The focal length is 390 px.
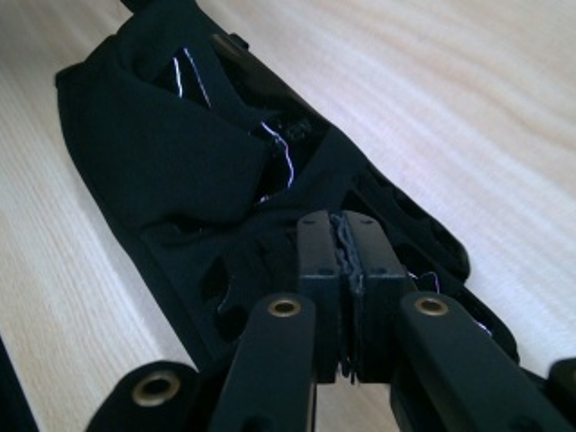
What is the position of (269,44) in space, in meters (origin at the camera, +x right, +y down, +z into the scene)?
(-0.010, -0.091, 0.207)

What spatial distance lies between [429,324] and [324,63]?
0.163 meters

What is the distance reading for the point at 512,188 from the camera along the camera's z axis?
0.518 feet

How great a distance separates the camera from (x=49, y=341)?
159mm

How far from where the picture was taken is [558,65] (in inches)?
6.98

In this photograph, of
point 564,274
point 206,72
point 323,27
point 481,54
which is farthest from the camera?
point 323,27

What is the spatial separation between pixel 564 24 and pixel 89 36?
10.02 inches

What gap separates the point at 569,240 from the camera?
14.6 centimetres

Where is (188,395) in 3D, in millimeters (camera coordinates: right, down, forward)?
(-14, 25, 54)

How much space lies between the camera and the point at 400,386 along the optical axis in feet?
0.235

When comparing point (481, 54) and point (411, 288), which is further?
point (481, 54)

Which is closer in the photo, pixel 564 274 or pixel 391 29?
pixel 564 274

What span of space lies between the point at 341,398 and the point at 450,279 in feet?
0.185

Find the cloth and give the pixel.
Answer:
[182,153]

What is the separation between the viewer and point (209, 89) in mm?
164

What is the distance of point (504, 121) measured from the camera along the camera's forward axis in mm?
170

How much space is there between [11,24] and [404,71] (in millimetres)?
236

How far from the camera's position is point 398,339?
7.2cm
